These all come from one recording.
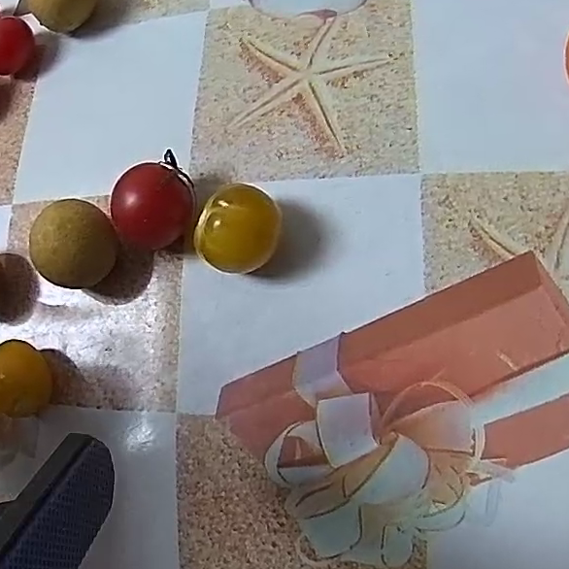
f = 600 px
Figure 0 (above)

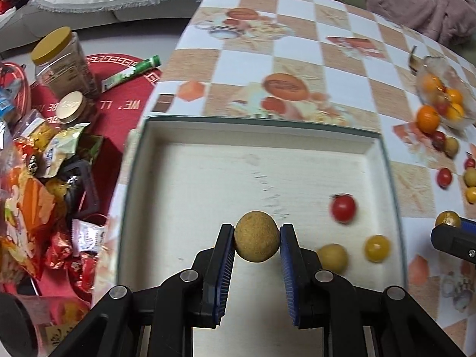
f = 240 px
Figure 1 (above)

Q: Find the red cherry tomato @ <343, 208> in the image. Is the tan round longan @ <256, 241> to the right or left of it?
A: left
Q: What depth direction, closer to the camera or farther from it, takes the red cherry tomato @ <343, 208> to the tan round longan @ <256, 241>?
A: closer
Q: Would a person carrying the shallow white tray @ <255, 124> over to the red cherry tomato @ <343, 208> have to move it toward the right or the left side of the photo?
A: right
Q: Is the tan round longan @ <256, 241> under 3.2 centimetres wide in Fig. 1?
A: yes
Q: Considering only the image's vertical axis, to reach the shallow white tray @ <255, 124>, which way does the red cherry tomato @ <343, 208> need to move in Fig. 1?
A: up
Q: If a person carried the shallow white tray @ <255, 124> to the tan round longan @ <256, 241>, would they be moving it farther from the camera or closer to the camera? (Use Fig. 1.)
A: closer
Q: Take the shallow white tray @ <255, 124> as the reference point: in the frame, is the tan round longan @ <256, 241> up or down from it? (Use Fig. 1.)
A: down
